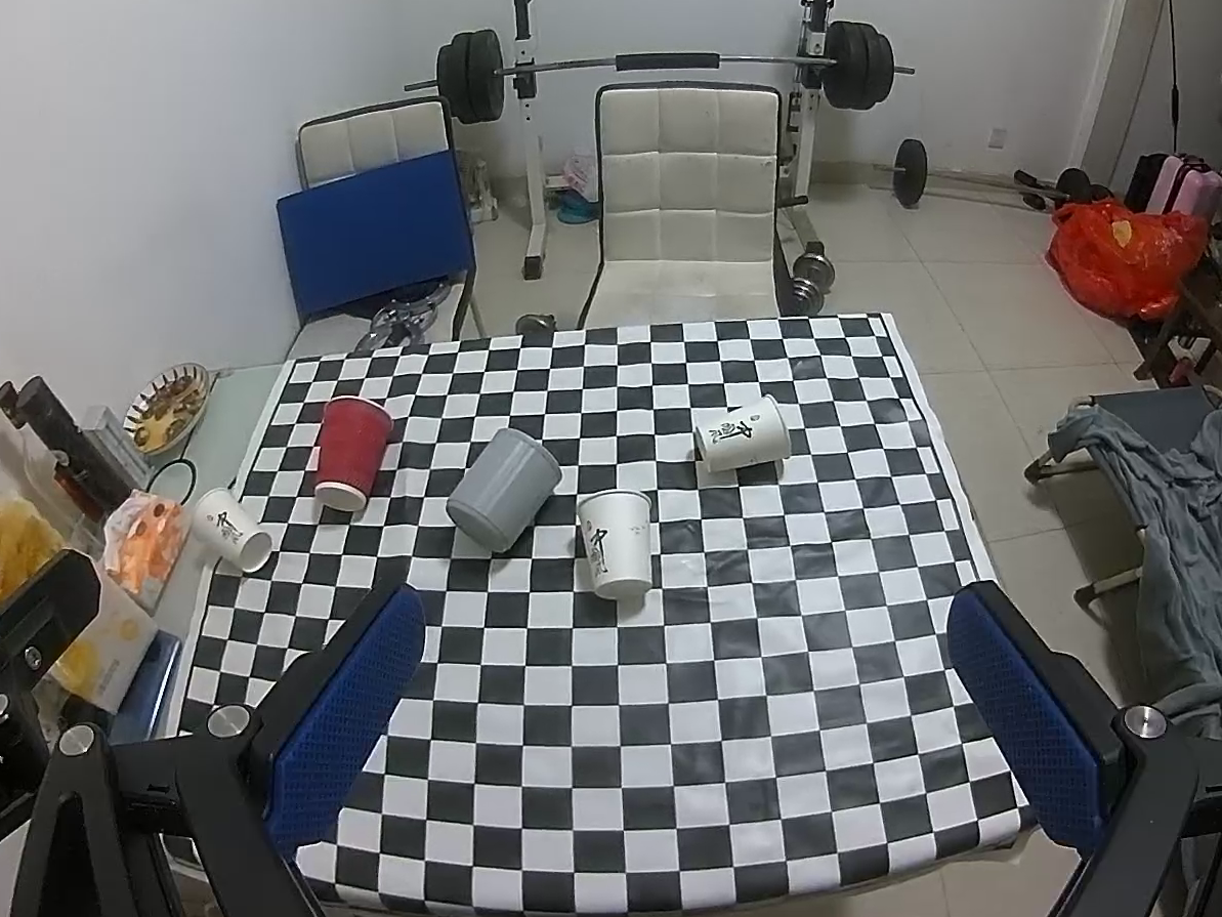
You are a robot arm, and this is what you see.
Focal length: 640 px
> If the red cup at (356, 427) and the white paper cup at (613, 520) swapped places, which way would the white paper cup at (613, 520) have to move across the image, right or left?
Left.
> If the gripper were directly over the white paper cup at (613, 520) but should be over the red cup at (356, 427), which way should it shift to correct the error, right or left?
Left.
